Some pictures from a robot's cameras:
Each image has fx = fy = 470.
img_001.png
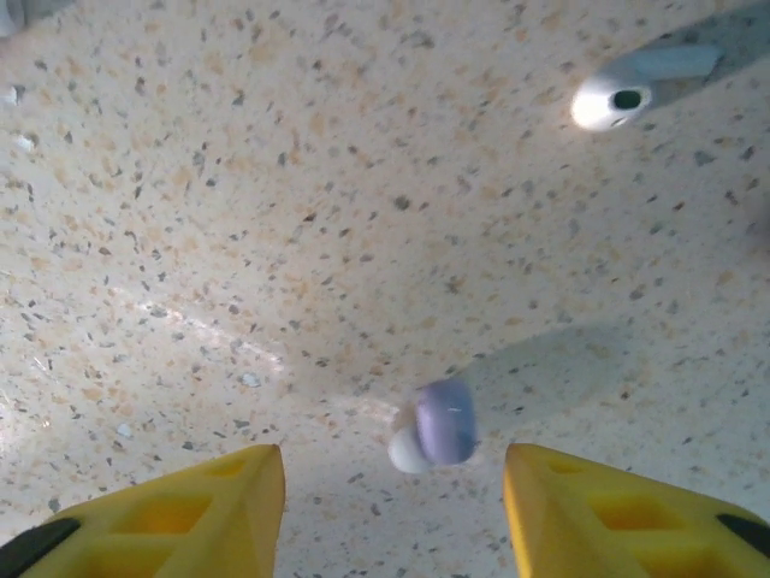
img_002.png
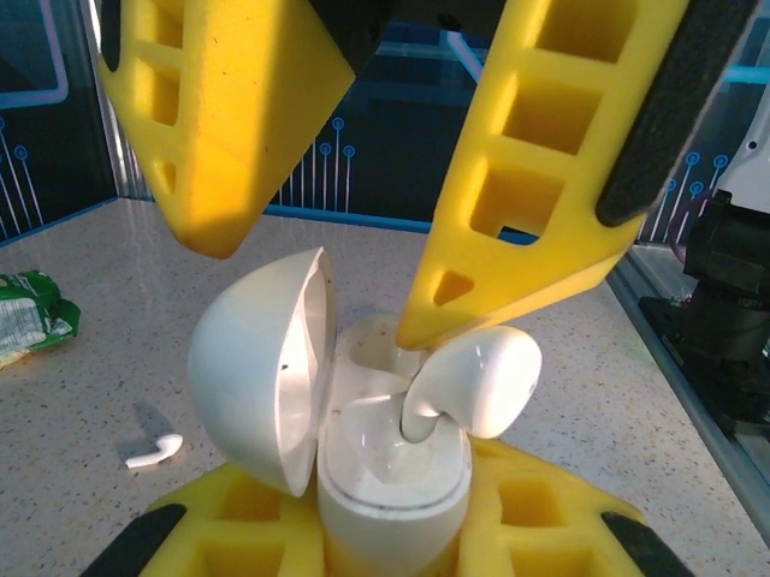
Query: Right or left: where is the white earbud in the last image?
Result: left
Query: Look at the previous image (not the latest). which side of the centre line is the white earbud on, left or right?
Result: right
